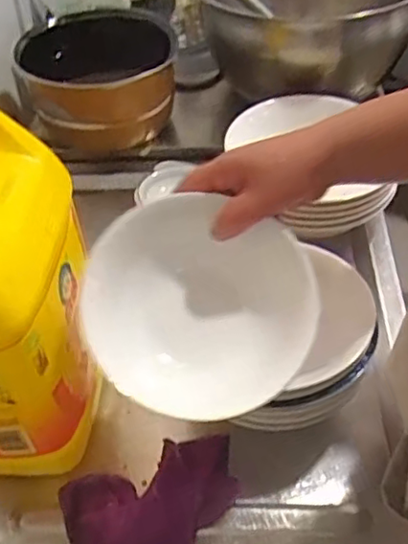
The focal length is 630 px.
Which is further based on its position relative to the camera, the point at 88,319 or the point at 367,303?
the point at 367,303

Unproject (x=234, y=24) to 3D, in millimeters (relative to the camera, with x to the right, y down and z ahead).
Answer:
(36, -290, 764)

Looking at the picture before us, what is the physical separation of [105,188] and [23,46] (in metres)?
0.20

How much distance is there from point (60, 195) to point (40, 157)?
3.2 centimetres

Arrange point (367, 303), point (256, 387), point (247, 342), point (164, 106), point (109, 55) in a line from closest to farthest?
point (256, 387) < point (247, 342) < point (367, 303) < point (164, 106) < point (109, 55)

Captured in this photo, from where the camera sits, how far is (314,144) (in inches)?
18.25

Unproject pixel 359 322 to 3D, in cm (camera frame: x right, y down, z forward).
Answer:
(16.0, 5.2, 64.1)

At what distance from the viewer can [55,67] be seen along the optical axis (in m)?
0.90

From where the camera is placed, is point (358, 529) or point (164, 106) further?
point (164, 106)

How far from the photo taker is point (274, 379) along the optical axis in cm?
44.6

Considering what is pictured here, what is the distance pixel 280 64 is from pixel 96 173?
0.28 meters

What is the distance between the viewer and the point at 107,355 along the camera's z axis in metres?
0.45

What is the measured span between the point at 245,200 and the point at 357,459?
0.811 ft

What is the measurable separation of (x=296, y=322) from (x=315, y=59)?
414 mm

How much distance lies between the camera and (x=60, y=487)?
1.734 feet

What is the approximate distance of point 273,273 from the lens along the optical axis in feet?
1.67

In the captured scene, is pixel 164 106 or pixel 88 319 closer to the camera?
pixel 88 319

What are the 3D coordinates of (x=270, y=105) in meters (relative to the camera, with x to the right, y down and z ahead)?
(0.078, -0.193, 0.752)

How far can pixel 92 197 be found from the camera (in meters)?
0.83

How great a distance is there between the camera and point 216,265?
1.660ft

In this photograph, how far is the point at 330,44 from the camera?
0.77m

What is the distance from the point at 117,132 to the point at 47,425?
44.0 centimetres

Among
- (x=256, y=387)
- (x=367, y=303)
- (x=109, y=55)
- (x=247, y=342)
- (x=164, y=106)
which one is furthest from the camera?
(x=109, y=55)
